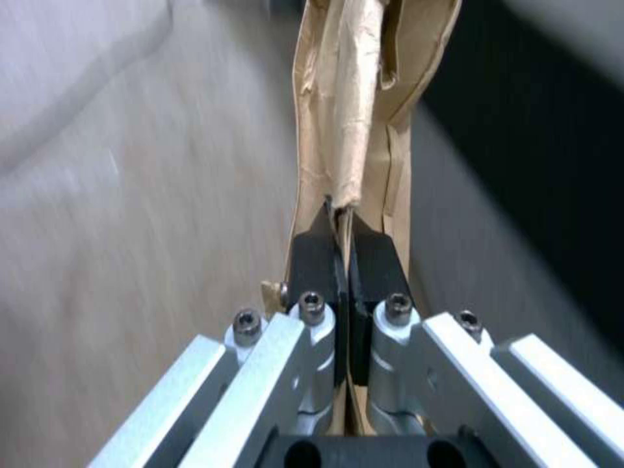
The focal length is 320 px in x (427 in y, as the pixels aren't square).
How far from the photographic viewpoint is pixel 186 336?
40.5cm

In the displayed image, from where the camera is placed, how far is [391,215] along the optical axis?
0.15m
